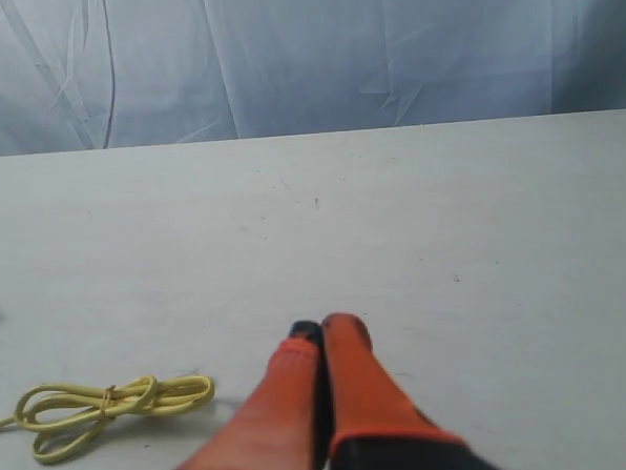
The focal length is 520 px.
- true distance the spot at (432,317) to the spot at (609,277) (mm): 140
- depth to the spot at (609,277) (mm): 393
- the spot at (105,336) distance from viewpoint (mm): 410
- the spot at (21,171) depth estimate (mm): 702
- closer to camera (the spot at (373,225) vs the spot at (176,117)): spot at (373,225)
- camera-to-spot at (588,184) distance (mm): 503
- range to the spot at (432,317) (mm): 382
